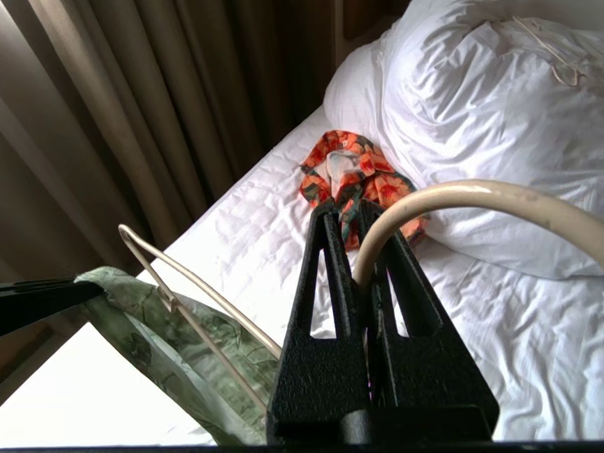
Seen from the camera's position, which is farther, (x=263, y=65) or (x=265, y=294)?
(x=263, y=65)

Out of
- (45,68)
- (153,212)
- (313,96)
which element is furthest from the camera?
(313,96)

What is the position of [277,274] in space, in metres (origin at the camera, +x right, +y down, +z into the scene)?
(-0.056, 0.111, 0.961)

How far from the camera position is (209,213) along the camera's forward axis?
1129mm

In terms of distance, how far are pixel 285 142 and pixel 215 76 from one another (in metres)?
0.679

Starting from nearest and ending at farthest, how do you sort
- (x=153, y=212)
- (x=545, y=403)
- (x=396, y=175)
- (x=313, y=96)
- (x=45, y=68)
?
(x=545, y=403) < (x=396, y=175) < (x=45, y=68) < (x=153, y=212) < (x=313, y=96)

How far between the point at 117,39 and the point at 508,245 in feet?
4.648

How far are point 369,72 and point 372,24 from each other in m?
0.473

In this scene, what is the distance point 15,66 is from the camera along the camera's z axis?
1.354 metres

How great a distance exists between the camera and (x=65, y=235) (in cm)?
166.1

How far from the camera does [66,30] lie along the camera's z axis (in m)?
1.287

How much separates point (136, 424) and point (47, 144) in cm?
116.6

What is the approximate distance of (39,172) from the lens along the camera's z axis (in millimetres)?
1484

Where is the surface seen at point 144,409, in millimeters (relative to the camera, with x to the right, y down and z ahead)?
(-297, 345, 773)

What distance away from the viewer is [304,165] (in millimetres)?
1166

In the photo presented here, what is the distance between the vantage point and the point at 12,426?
0.768 meters

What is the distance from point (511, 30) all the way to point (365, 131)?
40.7 cm

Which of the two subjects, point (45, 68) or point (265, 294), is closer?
point (265, 294)

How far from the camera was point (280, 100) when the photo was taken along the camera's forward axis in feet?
6.756

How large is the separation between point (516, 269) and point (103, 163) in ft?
5.094

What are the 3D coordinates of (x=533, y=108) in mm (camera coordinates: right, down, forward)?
(459, -234, 775)

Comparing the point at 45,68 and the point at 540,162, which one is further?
the point at 45,68

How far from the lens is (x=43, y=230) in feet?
5.233
